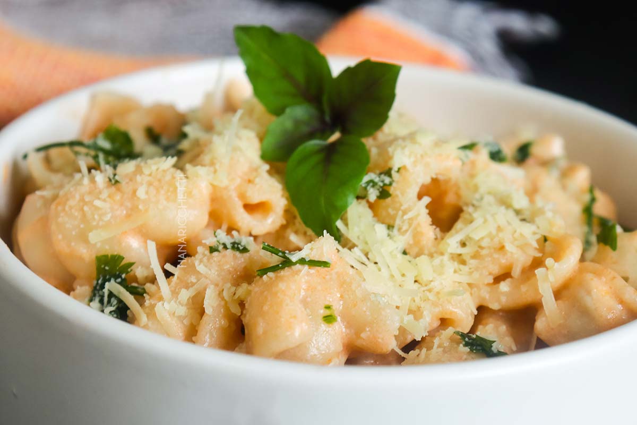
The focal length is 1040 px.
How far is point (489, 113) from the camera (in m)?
0.331
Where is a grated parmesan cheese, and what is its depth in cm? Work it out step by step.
Pixel: (158, 270)
Opposite edges: (148, 239), (168, 300)
Apparent size = √((168 - 148)² + (300 - 239)²) = 64 px
Physical size ≈ 1.4 cm
Distance from the camera = focal length × physical size / apparent size = 1040 × 1.4 / 64 = 22.8 cm
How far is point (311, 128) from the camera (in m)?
0.274
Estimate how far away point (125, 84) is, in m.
0.315
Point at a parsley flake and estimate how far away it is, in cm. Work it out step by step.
Pixel: (287, 261)
Opposite edges: (257, 270), (331, 264)
Apparent size = √((331 - 257)² + (270 - 264)²) = 74 px
Physical size ≈ 1.6 cm
Distance from the camera = focal length × physical size / apparent size = 1040 × 1.6 / 74 = 22.5 cm
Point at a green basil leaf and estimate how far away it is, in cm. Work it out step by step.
Pixel: (326, 180)
Opposite edges: (307, 224), (344, 136)
Apparent size = √((344 - 307)² + (224 - 136)²) = 95 px
Physical size ≈ 2.3 cm
Distance from the camera = focal length × physical size / apparent size = 1040 × 2.3 / 95 = 25.2 cm
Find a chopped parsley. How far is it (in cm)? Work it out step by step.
Pixel: (100, 149)
Opposite edges: (25, 153), (138, 155)
Apparent size = √((138 - 25)² + (155 - 153)²) = 113 px
Physical size ≈ 3.1 cm
Distance from the camera = focal length × physical size / apparent size = 1040 × 3.1 / 113 = 28.5 cm
